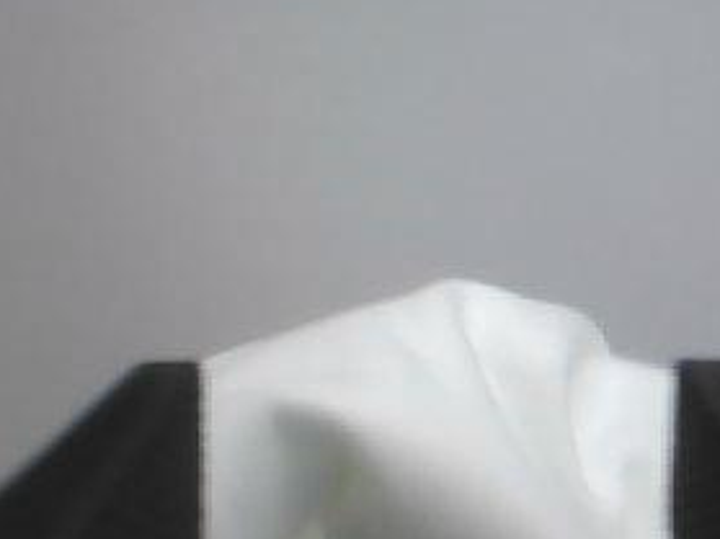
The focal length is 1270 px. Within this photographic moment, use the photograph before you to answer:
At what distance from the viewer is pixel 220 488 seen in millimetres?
263

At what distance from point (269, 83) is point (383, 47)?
43 mm

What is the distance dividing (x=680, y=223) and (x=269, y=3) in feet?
0.57

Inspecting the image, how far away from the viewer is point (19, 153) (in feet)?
1.42

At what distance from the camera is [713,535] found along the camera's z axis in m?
0.11

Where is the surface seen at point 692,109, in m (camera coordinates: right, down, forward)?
(0.112, -0.054, 0.423)

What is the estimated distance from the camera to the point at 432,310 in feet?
1.03

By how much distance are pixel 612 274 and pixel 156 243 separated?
0.14 meters

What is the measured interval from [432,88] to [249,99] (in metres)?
0.06

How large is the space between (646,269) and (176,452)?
29.1cm

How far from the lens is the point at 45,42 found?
1.523ft

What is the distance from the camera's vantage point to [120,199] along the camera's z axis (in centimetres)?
41.6

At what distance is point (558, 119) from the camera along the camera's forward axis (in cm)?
42.4

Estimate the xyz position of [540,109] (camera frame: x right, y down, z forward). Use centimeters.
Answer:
(6.1, -5.4, 42.7)

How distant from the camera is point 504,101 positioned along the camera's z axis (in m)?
0.43

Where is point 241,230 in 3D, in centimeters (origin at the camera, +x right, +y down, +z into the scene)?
(-3.7, -1.2, 40.4)

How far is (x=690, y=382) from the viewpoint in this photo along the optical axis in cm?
11.3

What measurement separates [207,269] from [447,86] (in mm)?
107
